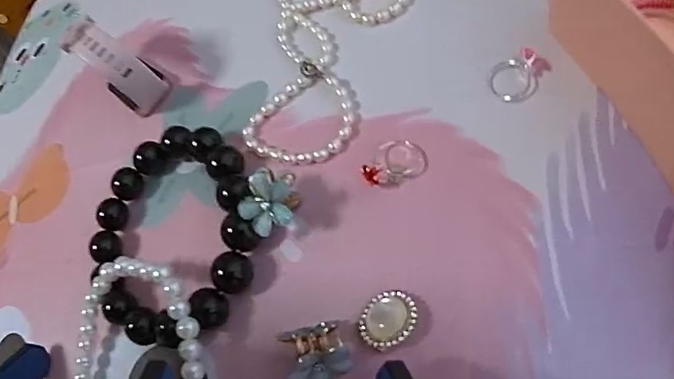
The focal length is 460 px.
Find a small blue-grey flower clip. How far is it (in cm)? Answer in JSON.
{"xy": [274, 198], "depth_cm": 15.4}
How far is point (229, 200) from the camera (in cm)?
16.7
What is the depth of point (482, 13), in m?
0.16
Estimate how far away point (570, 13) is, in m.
0.12
